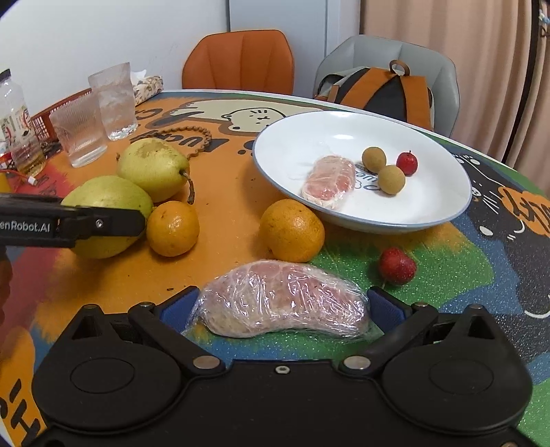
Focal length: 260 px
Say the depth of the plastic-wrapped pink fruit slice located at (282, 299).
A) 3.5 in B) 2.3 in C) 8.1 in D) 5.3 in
D

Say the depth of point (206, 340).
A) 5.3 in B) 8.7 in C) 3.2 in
A

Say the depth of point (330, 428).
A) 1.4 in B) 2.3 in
A

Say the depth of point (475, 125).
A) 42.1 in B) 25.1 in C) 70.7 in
A

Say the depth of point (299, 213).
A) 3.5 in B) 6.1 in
B

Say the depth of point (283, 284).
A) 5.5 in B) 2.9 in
A

